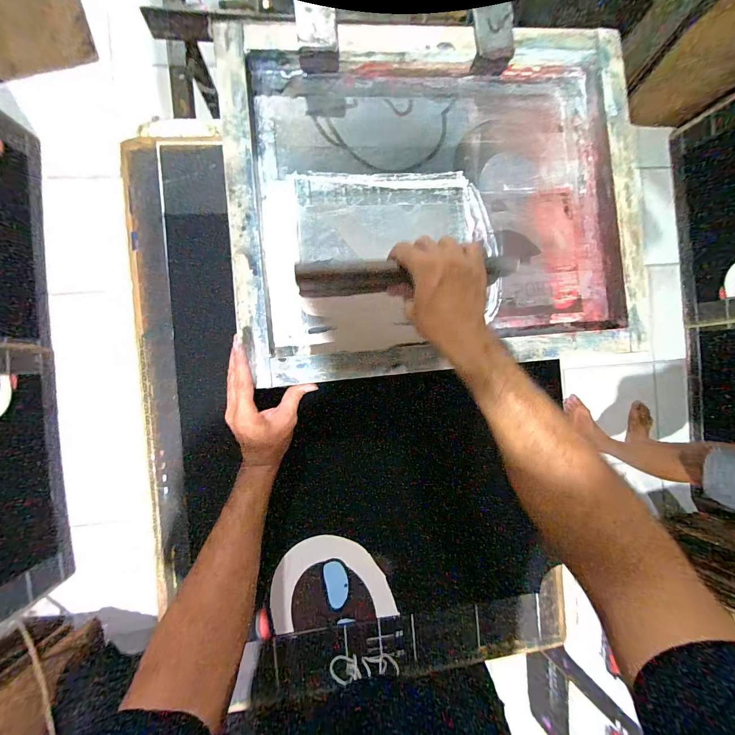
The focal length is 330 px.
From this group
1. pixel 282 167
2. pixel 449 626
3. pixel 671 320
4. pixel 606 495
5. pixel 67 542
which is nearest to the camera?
pixel 606 495

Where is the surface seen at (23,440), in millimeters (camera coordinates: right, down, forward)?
(-1096, 231, 1036)

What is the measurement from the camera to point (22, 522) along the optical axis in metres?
1.022

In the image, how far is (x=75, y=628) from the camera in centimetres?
107.8

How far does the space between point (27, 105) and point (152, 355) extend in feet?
4.755

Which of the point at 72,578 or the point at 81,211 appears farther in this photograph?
the point at 81,211

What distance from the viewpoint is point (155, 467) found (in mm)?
441

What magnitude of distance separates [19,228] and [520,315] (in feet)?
5.100

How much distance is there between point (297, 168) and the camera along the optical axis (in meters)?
0.454

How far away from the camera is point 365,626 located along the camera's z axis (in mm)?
475

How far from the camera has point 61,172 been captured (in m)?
1.218

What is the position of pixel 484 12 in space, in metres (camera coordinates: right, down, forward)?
(0.159, -0.484, 0.444)

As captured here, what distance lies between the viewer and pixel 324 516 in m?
0.556

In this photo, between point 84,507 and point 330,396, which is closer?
point 330,396

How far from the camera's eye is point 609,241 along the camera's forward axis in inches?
19.08

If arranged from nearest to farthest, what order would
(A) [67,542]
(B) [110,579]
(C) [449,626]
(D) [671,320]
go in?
1. (C) [449,626]
2. (A) [67,542]
3. (B) [110,579]
4. (D) [671,320]

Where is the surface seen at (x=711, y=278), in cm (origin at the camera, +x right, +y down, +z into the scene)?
(134.0, -34.6, 126.8)

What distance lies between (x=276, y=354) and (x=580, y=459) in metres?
0.357

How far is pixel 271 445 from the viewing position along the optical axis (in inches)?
15.93

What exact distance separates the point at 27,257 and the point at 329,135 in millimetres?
1278

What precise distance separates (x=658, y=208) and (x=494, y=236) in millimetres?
1407

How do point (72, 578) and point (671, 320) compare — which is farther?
point (671, 320)

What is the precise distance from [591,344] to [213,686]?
1.889 feet
